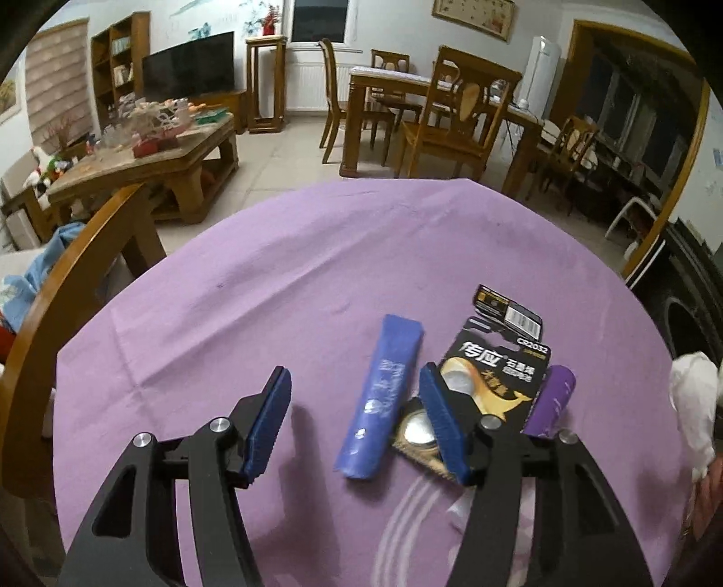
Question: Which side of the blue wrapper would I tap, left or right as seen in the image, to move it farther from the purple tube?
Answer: right

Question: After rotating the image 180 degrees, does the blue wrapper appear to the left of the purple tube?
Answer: no

